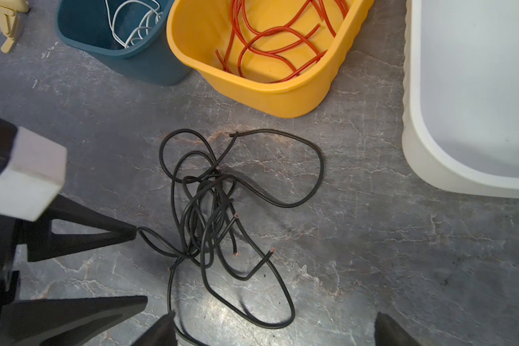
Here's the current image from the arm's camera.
In a 1x2 grid whose cells are indexed by decreasing x, which cell contains the white plastic tub at [501, 115], column 0 or column 1?
Answer: Column 0.
Would the NumPy slice img[:, :img.shape[1] // 2] include the part of the teal bin at [146, 61]?
Answer: Yes.
